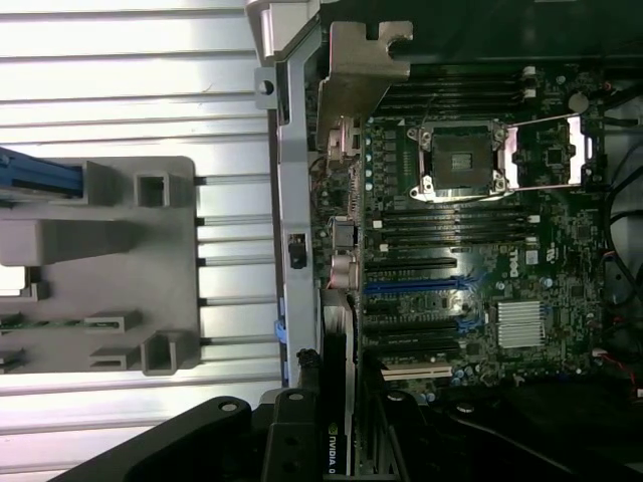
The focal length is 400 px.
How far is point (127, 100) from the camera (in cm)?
37.9
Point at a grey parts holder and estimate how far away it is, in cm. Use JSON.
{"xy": [113, 251], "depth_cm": 34.8}
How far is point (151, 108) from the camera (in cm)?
38.0
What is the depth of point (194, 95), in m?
0.380
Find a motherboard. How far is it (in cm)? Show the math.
Location: (458, 230)
Endpoints: (456, 67), (460, 386)
Apparent size = sqrt((460 - 456)^2 + (386 - 67)^2) = 319 px
Physical size ≈ 30.4 cm
Distance = focal length * physical size / apparent size = 400 * 30.4 / 319 = 38.1 cm
